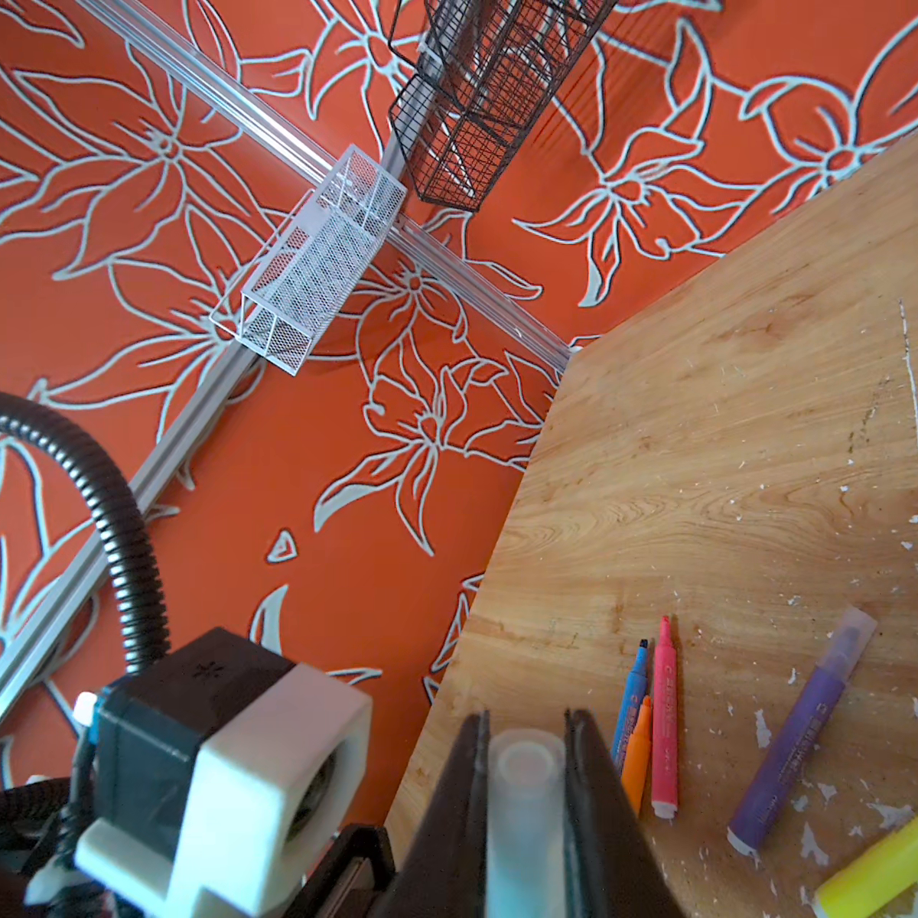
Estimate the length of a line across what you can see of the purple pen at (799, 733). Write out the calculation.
True size ≈ 13.3 cm
Edge pixels: (738, 851), (862, 612)
Apparent size = √((862 - 738)² + (851 - 612)²) = 269 px
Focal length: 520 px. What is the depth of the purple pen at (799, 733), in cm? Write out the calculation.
Depth = focal length · true size / apparent size = 520 · 13.3 / 269 = 25.7 cm
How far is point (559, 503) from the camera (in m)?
0.656
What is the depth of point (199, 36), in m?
0.693
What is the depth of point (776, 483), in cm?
37.9
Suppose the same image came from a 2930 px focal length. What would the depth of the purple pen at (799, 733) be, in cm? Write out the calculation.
Depth = focal length · true size / apparent size = 2930 · 13.3 / 269 = 144.9 cm
